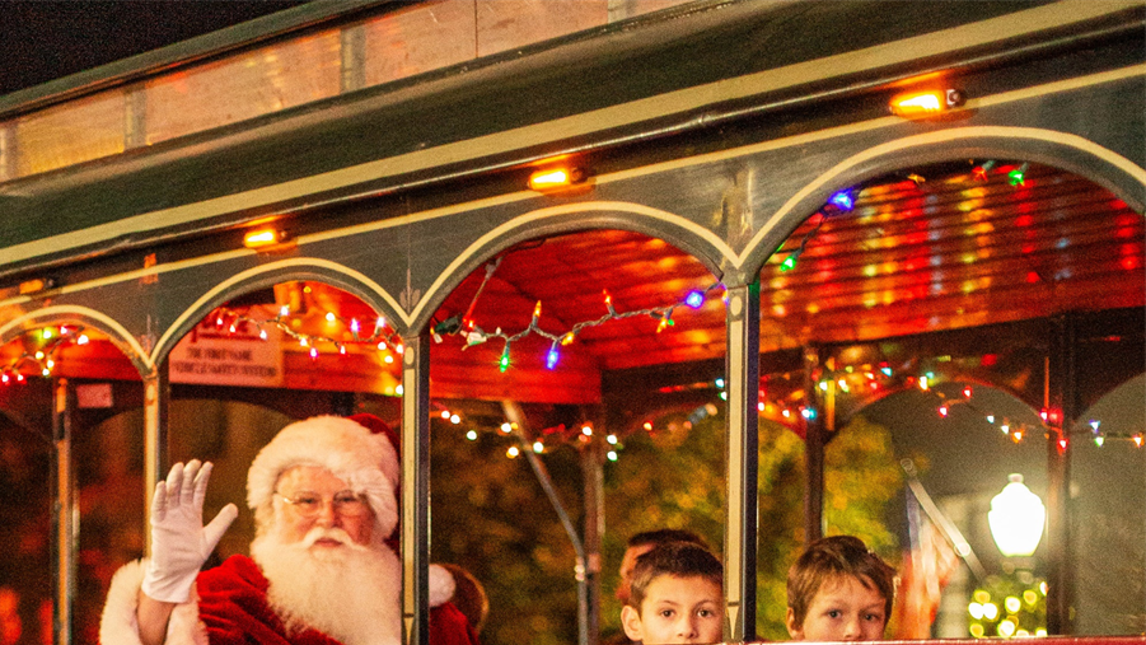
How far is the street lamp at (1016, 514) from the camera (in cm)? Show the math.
Edge pixels: (1016, 472), (1016, 557)
Real span ≈ 31.9 cm
Span in pixels = 557 - 472 = 85 px
Focal length ≈ 1810 px
Distance from the camera = focal length * real span / span in pixels = 1810 * 31.9 / 85 = 679.3 cm
